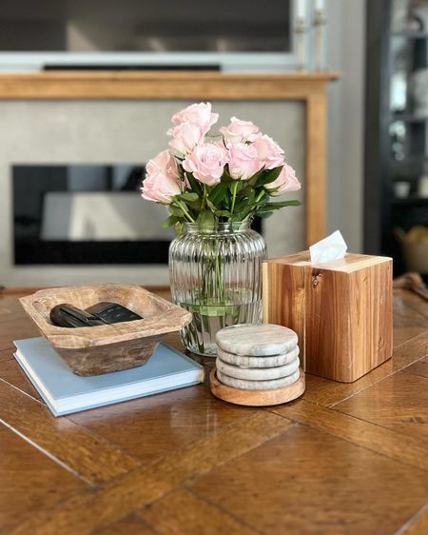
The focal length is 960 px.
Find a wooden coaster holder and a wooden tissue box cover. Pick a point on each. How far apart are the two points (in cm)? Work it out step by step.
Wooden coaster holder: at (256, 394), depth: about 115.7 cm
Wooden tissue box cover: at (333, 310), depth: about 122.4 cm
Difference across the image: about 14.0 cm
Depth difference = 122.4 - 115.7 = 6.7 cm
Total distance = sqrt(difference across the image^2 + depth difference^2) = sqrt(14.0^2 + 6.7^2) = 15.5 cm
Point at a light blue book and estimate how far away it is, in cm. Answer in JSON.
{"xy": [105, 385], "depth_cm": 116.9}
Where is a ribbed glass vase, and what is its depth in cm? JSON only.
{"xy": [216, 280], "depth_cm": 133.2}
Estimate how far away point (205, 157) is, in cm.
125.0
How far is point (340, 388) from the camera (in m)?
1.220
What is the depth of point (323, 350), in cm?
124.8
